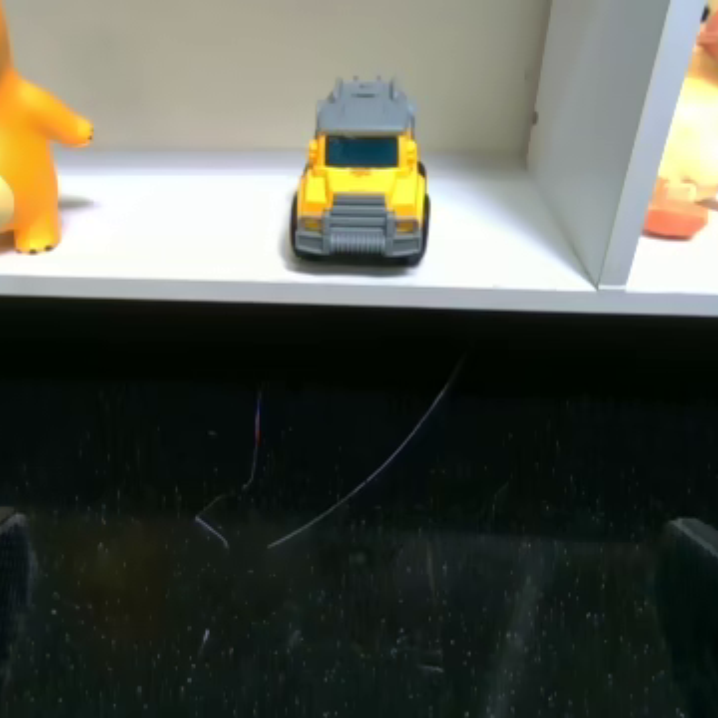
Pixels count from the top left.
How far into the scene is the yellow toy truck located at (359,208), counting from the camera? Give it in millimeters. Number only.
279
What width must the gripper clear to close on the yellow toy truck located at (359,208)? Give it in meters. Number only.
0.054
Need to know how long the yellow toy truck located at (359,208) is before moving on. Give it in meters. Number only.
0.079
